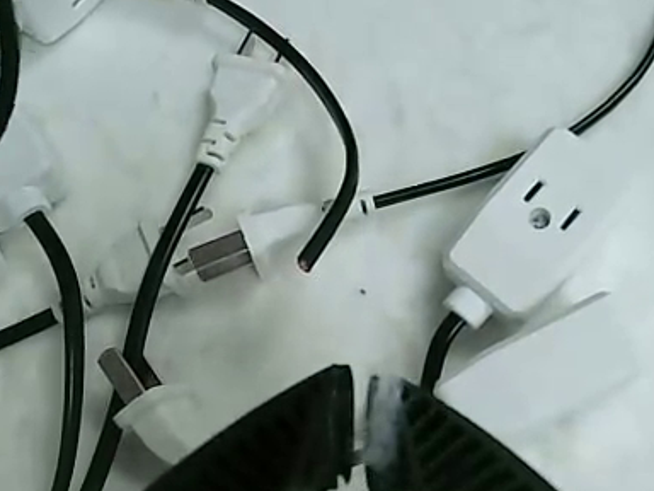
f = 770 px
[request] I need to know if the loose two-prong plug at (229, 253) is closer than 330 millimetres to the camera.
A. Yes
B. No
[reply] A. Yes
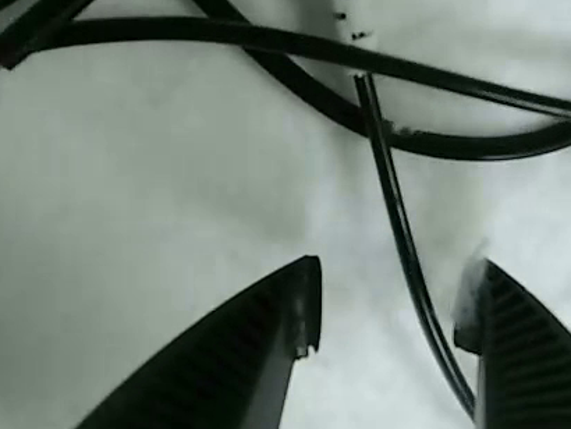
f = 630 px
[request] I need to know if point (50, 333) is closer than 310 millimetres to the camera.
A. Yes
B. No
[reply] A. Yes
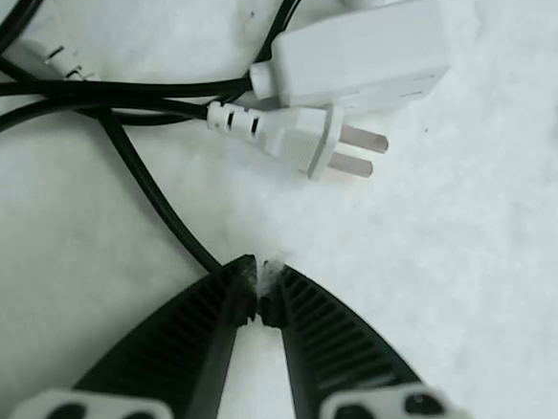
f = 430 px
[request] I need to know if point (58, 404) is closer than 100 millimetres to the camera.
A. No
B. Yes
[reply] B. Yes
